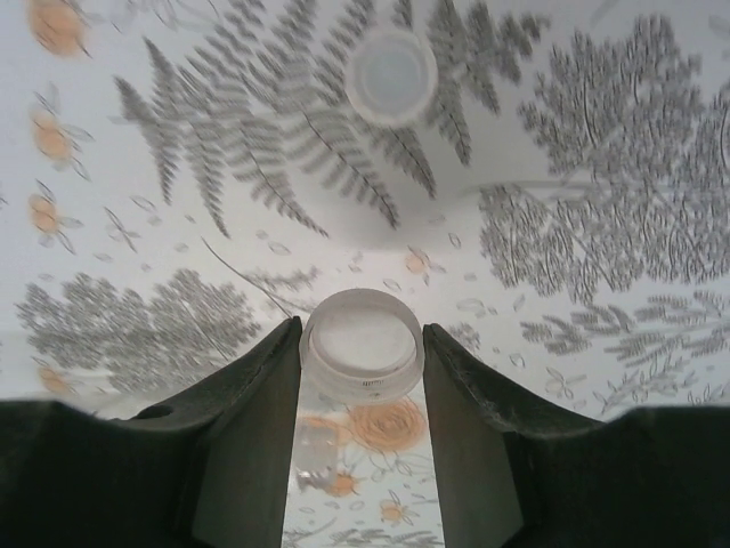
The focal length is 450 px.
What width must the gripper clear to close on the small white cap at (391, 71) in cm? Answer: 3.3
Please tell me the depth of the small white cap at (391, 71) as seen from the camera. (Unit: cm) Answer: 15.9
